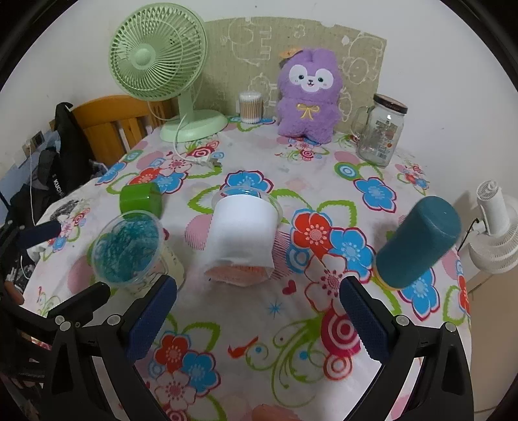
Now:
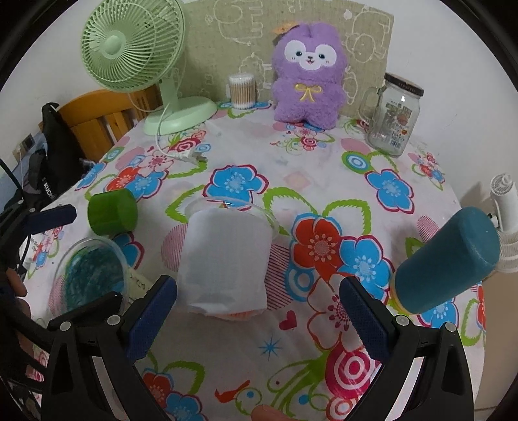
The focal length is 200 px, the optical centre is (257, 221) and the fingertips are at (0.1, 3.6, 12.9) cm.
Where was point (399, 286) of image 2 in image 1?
[380, 266]
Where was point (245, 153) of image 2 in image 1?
[253, 161]
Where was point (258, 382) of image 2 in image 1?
[265, 338]
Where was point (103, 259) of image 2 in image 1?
[139, 232]
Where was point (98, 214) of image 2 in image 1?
[130, 201]
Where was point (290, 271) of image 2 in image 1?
[290, 251]
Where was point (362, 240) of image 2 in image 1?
[349, 231]
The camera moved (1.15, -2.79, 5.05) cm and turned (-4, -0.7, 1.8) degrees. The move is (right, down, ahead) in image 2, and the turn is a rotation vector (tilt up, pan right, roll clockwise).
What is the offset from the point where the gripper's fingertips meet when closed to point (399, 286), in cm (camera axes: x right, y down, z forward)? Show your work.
Match in image 1: (380, 266)
Lens distortion: too large to triangulate
Depth by eye ≈ 13.7 cm
Right of the camera ≈ 12.6 cm
Down from the camera ≈ 5.8 cm
From the fingertips = (right, down, depth) - fingertips = (12.6, 5.8, 13.7) - (0.1, 3.6, 12.9) = (12.5, 2.2, 0.8) cm
Is that point where the fingertips would close? no
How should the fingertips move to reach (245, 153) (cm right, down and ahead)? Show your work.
Match in image 1: (253, 161)
Lens distortion: small
Without the rotation = (253, 161) rotated by (4, 0.7, -1.8) degrees = (253, 146)
Shift in x = 253 - 245 = 8 px, too small to triangulate
Depth by eye ≈ 27.7 cm
Right of the camera ≈ -1.8 cm
Down from the camera ≈ -9.7 cm
From the fingertips = (right, down, depth) - fingertips = (-1.8, -9.7, 27.7) - (0.1, 3.6, 12.9) = (-1.9, -13.3, 14.8) cm
Is that point where the fingertips would close? no
